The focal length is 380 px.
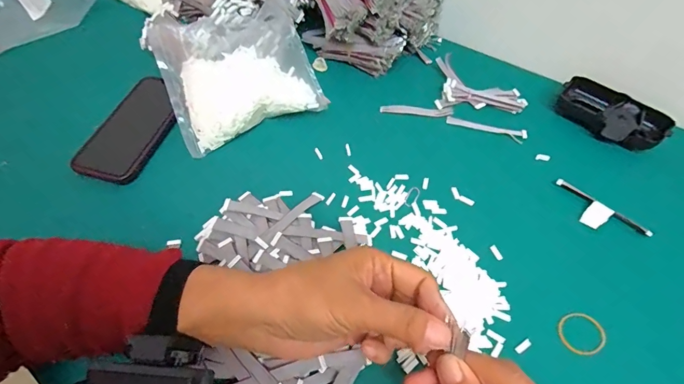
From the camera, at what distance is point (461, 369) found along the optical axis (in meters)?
0.210

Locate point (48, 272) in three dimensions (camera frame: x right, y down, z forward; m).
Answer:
(-0.209, 0.057, 0.255)

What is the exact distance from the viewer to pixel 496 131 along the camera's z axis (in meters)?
0.455

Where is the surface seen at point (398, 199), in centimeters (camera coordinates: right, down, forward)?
(5.7, 0.8, 39.5)

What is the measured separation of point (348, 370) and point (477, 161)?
10.20 inches

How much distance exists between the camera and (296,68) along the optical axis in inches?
17.73

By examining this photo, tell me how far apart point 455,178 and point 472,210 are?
1.62 inches

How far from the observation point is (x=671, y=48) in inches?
19.94

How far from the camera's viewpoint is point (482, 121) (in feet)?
1.520

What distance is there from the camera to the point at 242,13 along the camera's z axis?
0.447 meters

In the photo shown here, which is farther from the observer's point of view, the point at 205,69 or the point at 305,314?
the point at 205,69

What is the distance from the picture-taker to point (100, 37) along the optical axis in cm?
60.3

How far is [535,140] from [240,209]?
335 millimetres

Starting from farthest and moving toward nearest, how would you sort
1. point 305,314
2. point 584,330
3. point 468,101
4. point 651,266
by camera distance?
point 468,101, point 651,266, point 584,330, point 305,314

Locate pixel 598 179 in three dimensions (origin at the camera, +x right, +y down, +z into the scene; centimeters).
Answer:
(26.4, -1.3, 41.4)

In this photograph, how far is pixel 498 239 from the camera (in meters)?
0.375

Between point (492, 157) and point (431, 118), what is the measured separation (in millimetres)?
85

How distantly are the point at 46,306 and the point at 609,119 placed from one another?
1.795 feet

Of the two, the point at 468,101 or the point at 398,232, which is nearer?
the point at 398,232

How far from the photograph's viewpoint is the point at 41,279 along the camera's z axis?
0.253 metres

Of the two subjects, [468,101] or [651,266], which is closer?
[651,266]

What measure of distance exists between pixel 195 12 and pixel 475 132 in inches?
14.74

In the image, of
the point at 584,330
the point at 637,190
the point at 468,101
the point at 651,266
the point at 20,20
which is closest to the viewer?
the point at 584,330
